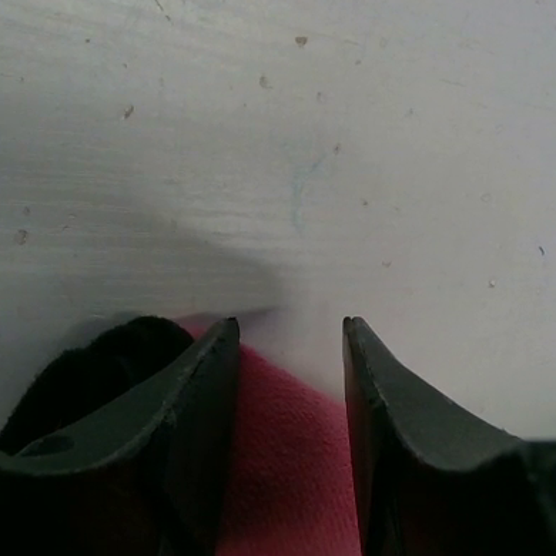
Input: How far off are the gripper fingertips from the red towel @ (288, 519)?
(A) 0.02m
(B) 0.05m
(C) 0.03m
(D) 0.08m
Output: (B) 0.05m
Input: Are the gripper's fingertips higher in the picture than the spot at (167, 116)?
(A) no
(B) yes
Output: (A) no
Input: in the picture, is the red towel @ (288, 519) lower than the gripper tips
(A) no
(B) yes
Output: (B) yes
